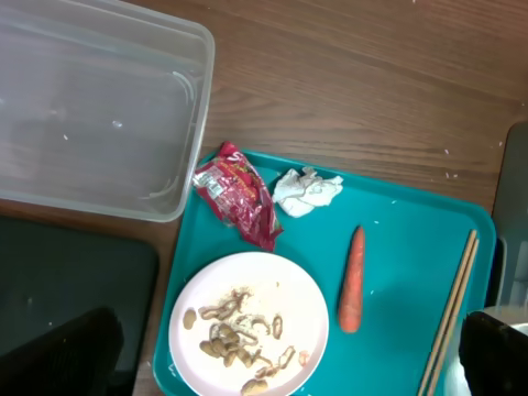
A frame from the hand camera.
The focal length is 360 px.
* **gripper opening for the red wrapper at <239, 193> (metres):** 0.07
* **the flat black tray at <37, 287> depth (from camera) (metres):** 0.39
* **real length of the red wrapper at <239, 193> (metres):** 0.12
